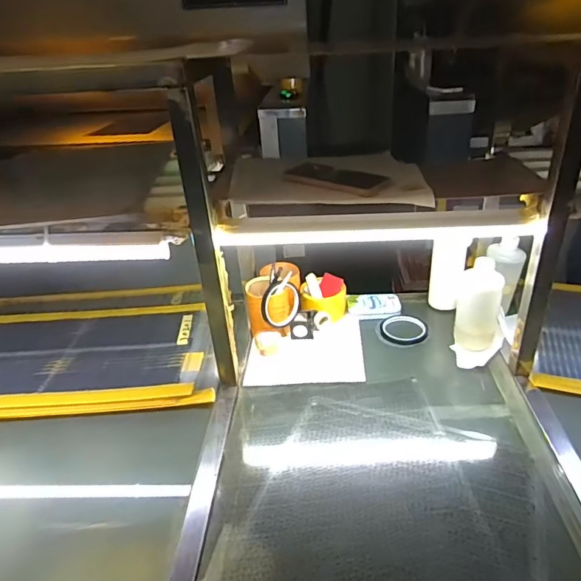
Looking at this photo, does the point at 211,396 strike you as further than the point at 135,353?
No

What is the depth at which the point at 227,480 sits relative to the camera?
64.3cm

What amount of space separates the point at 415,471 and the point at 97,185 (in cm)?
134.0

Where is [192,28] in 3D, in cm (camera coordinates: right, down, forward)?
(-49.8, -134.2, 245.6)

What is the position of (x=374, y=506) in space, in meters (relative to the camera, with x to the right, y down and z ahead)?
(0.111, 0.282, 0.594)

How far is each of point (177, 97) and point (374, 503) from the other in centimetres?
57.5

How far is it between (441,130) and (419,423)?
56.41 inches

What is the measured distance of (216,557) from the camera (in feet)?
1.813

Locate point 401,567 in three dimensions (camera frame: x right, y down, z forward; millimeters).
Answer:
(130, 321, 525)

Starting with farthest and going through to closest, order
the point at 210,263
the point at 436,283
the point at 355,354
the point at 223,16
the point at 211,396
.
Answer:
the point at 223,16 > the point at 436,283 > the point at 355,354 > the point at 211,396 > the point at 210,263

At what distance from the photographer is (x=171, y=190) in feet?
2.463

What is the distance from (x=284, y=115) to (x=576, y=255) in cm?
130.6

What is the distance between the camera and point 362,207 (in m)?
0.713

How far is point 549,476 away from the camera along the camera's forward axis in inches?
24.02

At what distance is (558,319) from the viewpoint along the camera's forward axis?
42.87 inches

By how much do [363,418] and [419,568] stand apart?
241mm

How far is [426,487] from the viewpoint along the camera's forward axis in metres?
0.611

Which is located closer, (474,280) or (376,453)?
(474,280)

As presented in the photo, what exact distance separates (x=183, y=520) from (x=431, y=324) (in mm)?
648

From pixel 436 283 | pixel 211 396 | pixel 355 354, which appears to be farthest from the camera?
pixel 436 283

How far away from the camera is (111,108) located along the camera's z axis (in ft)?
6.193

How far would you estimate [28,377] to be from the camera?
87.9 cm

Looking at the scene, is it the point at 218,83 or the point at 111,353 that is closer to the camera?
the point at 218,83
